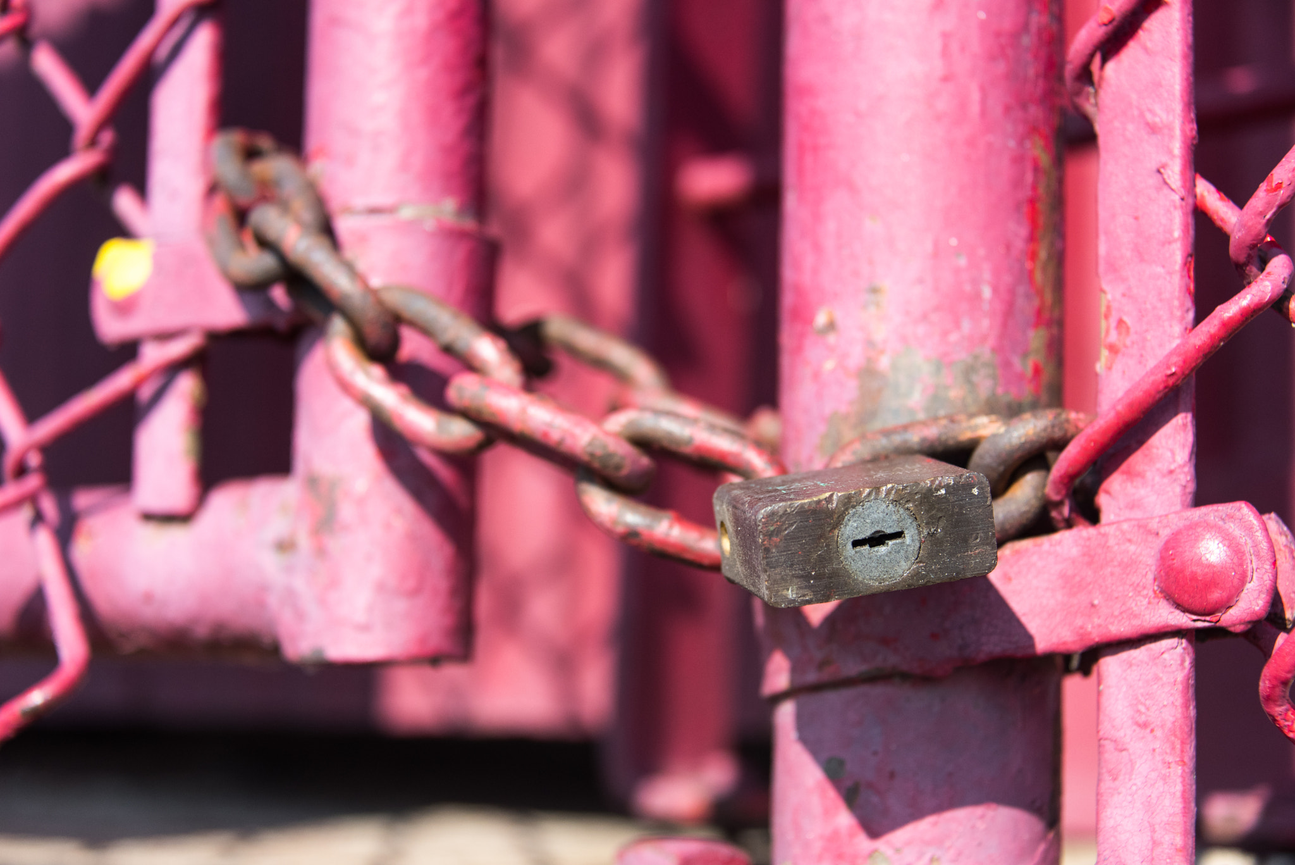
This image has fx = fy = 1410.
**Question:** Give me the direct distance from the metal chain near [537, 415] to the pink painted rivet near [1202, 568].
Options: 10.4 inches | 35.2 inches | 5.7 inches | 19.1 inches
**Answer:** 5.7 inches

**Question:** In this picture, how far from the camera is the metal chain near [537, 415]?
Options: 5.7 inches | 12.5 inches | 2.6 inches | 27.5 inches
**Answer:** 12.5 inches

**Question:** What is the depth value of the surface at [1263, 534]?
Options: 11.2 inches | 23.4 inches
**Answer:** 11.2 inches

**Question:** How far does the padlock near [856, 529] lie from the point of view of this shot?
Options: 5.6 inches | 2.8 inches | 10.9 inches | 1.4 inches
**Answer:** 10.9 inches

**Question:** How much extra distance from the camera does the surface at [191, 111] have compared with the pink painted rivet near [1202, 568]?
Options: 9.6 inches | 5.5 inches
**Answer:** 5.5 inches

